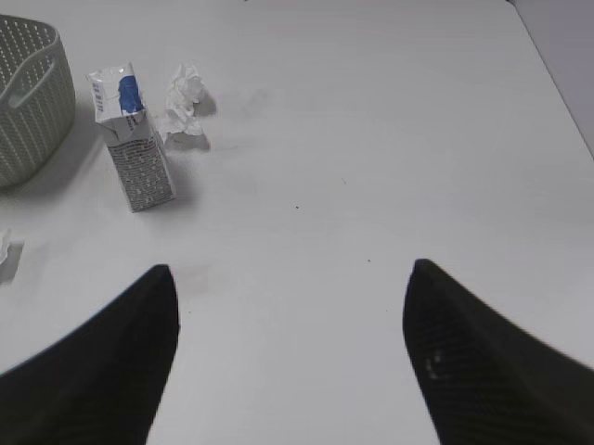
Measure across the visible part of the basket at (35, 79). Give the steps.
True size ≈ 13.5 cm
Edge pixels: (37, 21), (37, 169)
Size in pixels = 169 - 21 = 148 px
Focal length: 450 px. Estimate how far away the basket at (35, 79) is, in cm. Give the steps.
Distance = focal length * true size / size in pixels = 450 * 13.5 / 148 = 41.0 cm
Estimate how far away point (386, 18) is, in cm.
57.8
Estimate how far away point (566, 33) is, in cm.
48.8
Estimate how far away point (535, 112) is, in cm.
46.8
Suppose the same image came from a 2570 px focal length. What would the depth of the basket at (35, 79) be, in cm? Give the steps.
Distance = focal length * true size / size in pixels = 2570 * 13.5 / 148 = 234.4 cm
